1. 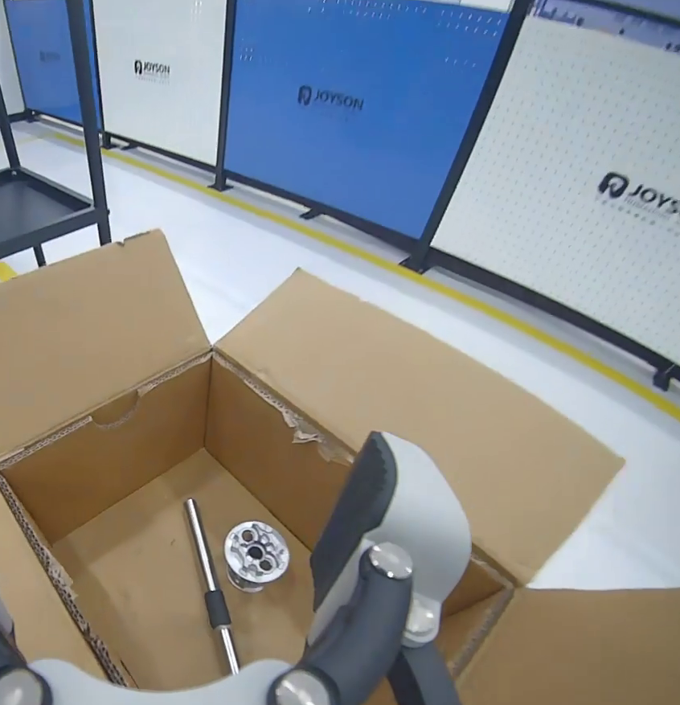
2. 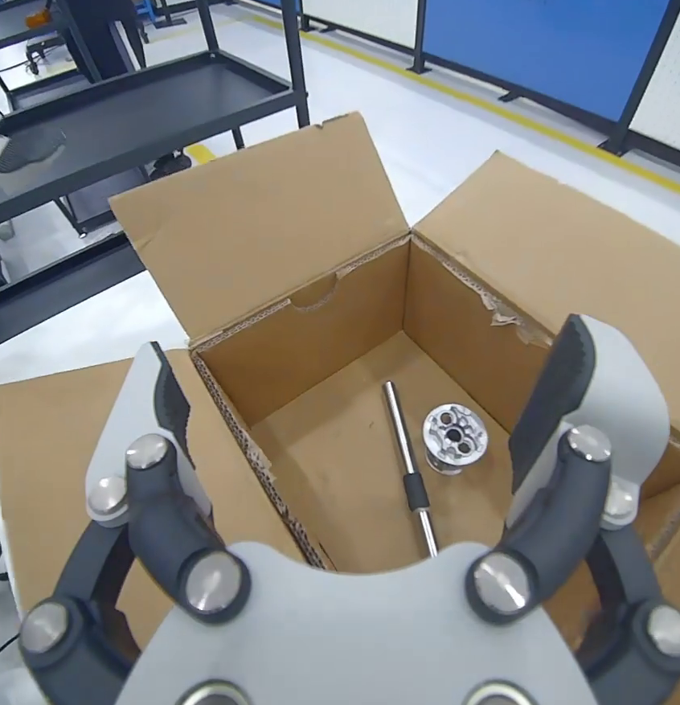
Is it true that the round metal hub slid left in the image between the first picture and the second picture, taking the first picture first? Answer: no
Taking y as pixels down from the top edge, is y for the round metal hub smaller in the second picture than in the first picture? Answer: yes
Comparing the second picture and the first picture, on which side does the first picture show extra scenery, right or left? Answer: right
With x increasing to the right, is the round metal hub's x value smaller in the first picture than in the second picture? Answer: yes
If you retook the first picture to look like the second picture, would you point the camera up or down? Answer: down
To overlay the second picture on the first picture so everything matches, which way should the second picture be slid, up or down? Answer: down
